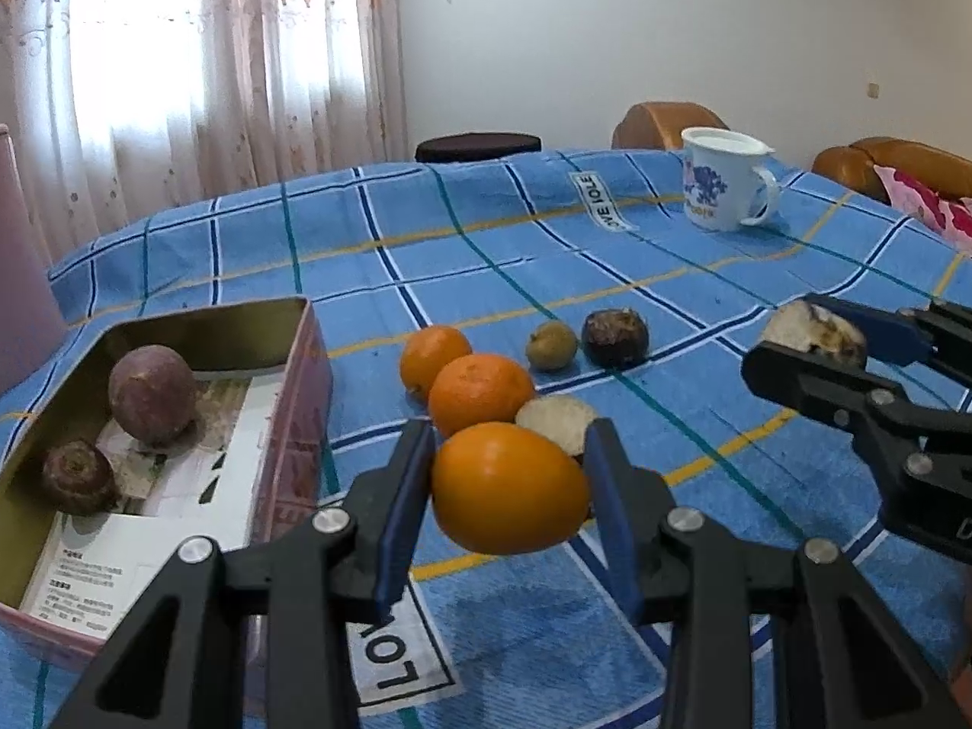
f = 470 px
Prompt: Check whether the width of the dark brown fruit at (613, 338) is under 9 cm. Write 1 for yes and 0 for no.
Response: 1

